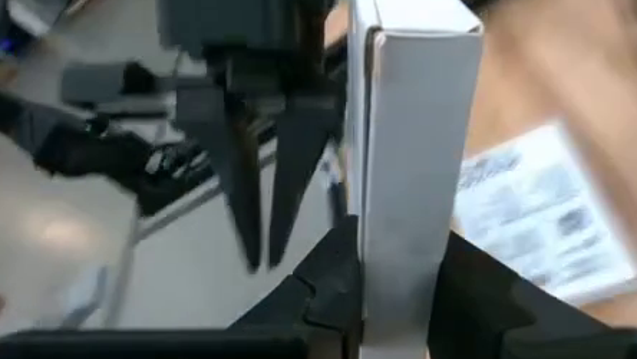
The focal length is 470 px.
<question>Camera-to-spot at pixel (x=409, y=104) range?</question>
<answer>Maybe 2.5 in.</answer>
<question>What depth would a depth sensor at the camera report for the slim white box at pixel (x=409, y=141)?</question>
<answer>Close to 2.7 in.</answer>
<question>What's the distance from my viewpoint to the spot at pixel (x=563, y=56)?</question>
<answer>13.4 in or so.</answer>
<question>Estimate the real-world distance between the slim white box at pixel (x=409, y=141) and the spot at pixel (x=563, y=56).</question>
<answer>roughly 13.1 in</answer>
<question>Which one is closer up, the spot at pixel (x=631, y=98) or the spot at pixel (x=224, y=150)?</question>
<answer>The closer one is the spot at pixel (x=224, y=150).</answer>
<question>What is the distance between the camera and the spot at pixel (x=538, y=167)?</question>
<answer>The camera is 10.3 in from the spot at pixel (x=538, y=167).</answer>
<question>From where this photo was taken, how far away is the spot at pixel (x=388, y=104)?</question>
<answer>It's roughly 2.5 in from the lens.</answer>
